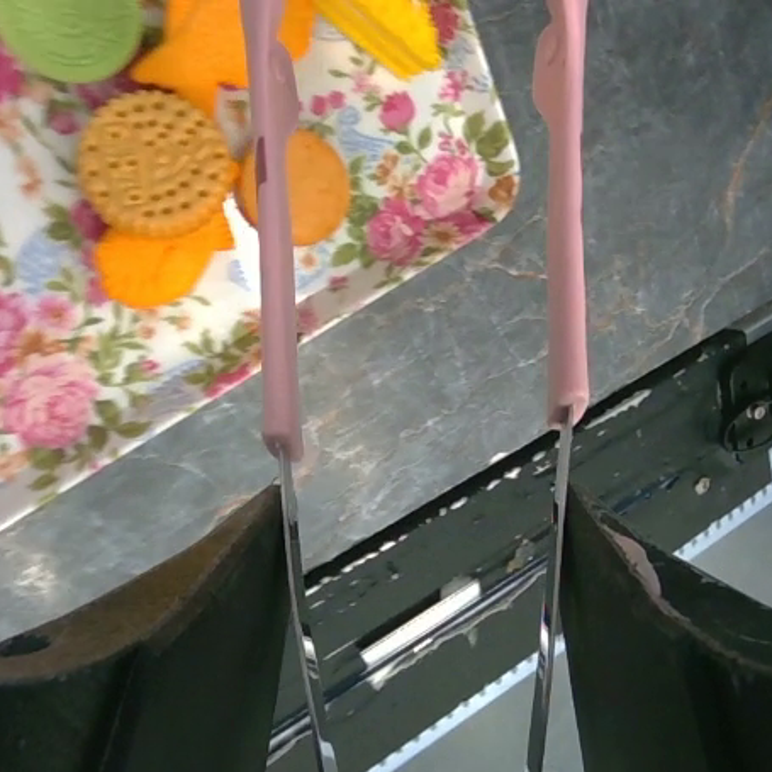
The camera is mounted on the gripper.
- If the orange biscuit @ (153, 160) were moved to the opposite side of the gripper, would it then be to the right of the gripper from the camera's view?
- yes
- Would you be wrong to say the orange biscuit is in neither the centre nor the right of the picture?
- no
